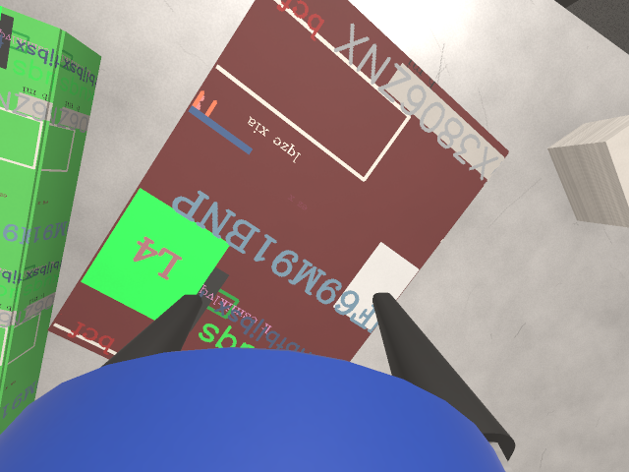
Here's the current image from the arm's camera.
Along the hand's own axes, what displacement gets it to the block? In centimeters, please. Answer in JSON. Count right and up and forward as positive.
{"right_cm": 14.7, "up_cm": 3.7, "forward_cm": 5.1}
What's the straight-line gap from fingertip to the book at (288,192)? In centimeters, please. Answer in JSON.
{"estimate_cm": 4.9}
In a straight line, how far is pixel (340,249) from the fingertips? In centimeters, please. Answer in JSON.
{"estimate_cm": 4.1}
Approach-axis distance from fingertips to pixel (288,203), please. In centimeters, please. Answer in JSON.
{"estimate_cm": 3.7}
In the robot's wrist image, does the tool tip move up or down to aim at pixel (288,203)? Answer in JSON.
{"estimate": "up"}
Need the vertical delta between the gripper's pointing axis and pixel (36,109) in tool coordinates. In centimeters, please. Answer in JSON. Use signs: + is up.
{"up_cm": 6.4}
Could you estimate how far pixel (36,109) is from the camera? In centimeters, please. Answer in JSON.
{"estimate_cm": 9.9}
